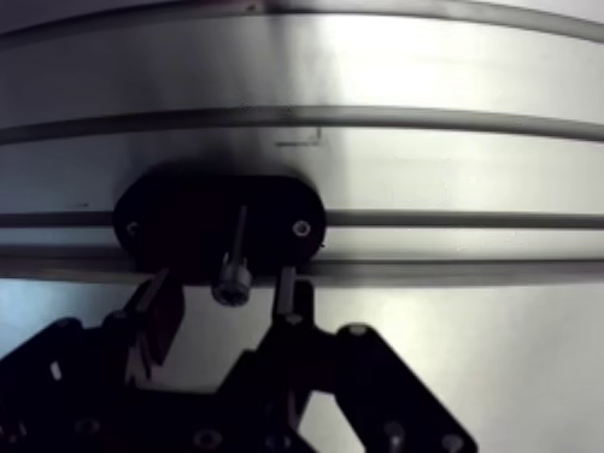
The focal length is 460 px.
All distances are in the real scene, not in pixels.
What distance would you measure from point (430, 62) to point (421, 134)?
0.109 feet

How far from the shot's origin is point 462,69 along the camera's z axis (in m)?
0.183

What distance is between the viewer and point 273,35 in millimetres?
181

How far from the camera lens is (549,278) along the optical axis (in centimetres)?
22.1

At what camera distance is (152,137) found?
20.4cm

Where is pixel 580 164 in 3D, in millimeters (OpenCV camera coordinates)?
(139, -32, 200)

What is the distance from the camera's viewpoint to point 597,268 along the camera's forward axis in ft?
0.731

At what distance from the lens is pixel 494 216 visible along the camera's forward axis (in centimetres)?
21.8

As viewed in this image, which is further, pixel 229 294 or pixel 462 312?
pixel 462 312

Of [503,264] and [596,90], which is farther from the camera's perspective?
[503,264]

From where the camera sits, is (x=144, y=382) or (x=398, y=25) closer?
(x=144, y=382)

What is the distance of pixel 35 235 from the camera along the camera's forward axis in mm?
232

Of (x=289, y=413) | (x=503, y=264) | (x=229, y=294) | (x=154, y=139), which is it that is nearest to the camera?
(x=289, y=413)

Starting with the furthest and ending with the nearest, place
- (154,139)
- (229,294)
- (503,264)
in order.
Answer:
(503,264) > (154,139) > (229,294)

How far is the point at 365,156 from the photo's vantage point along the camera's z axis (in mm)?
205

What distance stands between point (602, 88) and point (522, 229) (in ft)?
0.276

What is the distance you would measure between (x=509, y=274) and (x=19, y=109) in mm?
266

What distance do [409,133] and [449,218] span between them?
0.049 meters

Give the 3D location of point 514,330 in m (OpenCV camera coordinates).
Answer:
(0.119, 0.058, 0.235)

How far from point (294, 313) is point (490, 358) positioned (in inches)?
6.36

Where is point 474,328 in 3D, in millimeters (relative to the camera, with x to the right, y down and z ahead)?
(94, 55, 235)

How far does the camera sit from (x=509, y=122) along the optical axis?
19.5 cm

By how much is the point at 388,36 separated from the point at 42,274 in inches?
8.58
